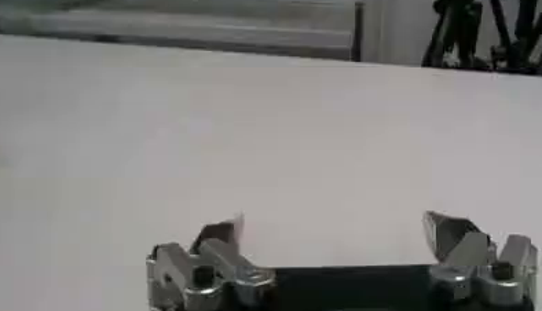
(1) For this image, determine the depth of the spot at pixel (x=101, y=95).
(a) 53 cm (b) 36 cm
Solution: a
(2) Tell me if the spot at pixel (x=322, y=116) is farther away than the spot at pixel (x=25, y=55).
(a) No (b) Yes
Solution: a
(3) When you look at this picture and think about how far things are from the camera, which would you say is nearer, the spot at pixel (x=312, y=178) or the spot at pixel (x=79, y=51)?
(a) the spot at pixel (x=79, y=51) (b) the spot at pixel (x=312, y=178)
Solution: b
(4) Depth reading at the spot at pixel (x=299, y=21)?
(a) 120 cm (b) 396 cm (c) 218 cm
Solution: a
